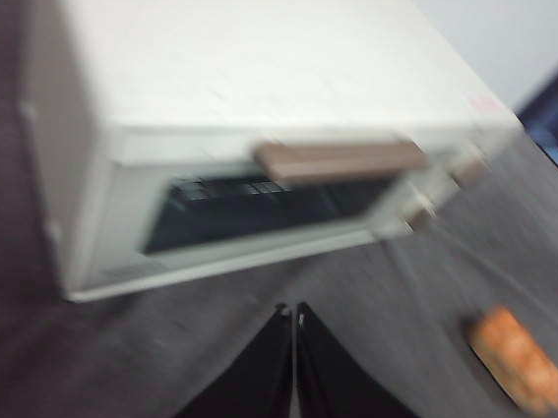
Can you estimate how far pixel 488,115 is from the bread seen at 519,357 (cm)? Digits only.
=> 25.1
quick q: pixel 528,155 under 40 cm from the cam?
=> no
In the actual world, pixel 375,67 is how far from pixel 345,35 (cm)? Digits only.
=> 3.7
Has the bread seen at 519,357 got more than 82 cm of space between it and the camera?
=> no
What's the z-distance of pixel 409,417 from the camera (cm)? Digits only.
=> 6.9
